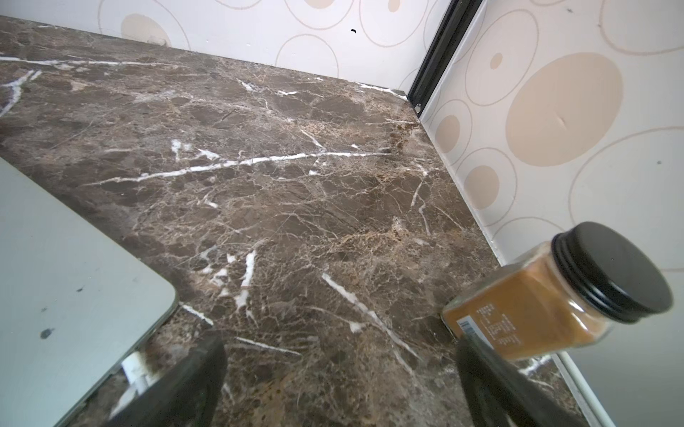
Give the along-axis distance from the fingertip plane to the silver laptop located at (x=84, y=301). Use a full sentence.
The remaining forward travel before the fingers are even with the silver laptop located at (x=84, y=301) is 0.029m.

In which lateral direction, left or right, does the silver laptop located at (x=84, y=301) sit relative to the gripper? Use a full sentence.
With respect to the fingers, the silver laptop located at (x=84, y=301) is located on the left.

